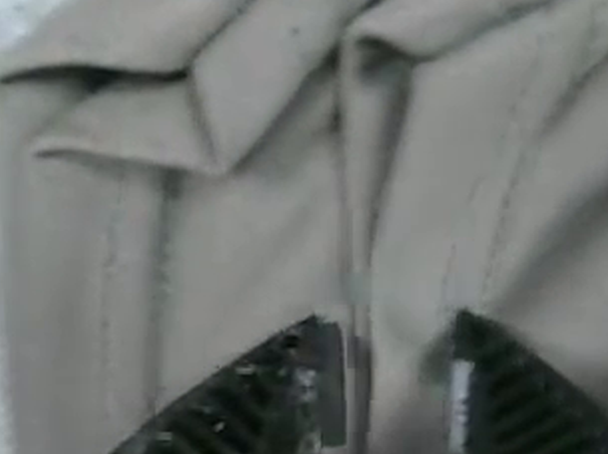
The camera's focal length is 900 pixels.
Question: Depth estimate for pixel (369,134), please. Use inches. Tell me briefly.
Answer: Pixel (369,134) sits 4.3 in from the camera.

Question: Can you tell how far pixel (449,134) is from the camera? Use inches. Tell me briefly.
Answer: The distance between the lens and pixel (449,134) is 4.2 in.

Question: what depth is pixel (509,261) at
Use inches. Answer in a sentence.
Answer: The distance from the camera to pixel (509,261) comes out to 4.5 in.

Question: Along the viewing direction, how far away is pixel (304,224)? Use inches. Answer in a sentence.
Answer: Relative to the camera, pixel (304,224) sits at a depth of 4.5 in.

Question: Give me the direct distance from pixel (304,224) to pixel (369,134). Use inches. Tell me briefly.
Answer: The 3D distance between pixel (304,224) and pixel (369,134) comes to 0.6 in.

